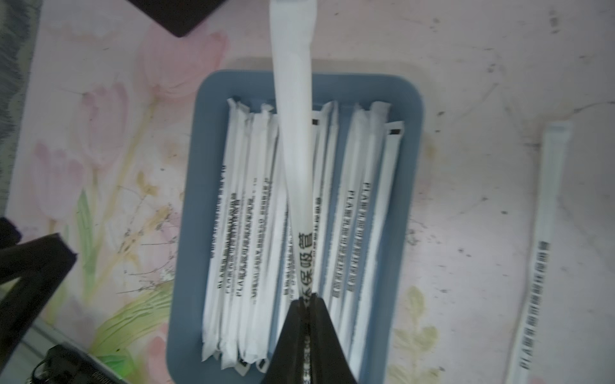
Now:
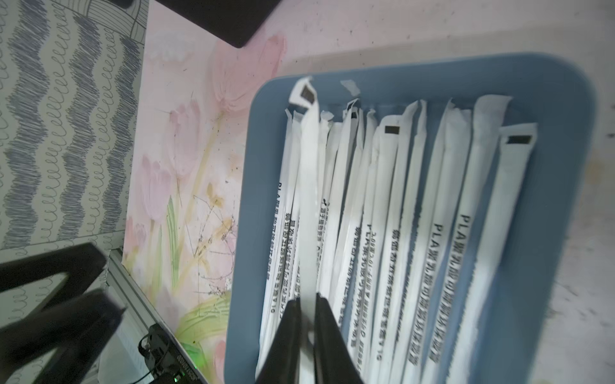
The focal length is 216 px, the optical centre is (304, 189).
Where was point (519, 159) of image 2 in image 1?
[395, 144]
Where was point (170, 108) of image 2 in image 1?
[83, 89]
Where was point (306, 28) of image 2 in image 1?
[247, 32]
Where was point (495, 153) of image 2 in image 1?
[382, 141]
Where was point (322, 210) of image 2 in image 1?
[264, 188]
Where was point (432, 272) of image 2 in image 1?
[348, 225]
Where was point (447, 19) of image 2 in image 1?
[353, 47]
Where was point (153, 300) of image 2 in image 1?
[53, 317]
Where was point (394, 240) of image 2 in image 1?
[322, 206]
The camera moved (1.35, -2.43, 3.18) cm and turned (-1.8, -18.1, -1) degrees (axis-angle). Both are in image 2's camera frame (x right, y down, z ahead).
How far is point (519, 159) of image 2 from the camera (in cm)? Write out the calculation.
In image 1: (395, 144)
Lens distortion: small
Corrected for the turn = (395, 144) rotated by (1.8, 18.1, 1) degrees = (494, 129)
Disparity in y = 129 - 159 = -30 px
Pixels from centre = 129 - 189 = -60 px
Depth = (focal length × move down - pixels from centre × move ahead) / disparity = (216 × (-2.43) - (-60) × 3.18) / (-30) = (-524.88 - (-190.8)) / (-30) = -334.08 / (-30) = 11.1 cm
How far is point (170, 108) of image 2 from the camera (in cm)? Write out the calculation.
In image 1: (83, 89)
Lens distortion: small, but non-square pixels can throw off triangulation
Estimated depth ≈ 32.6 cm
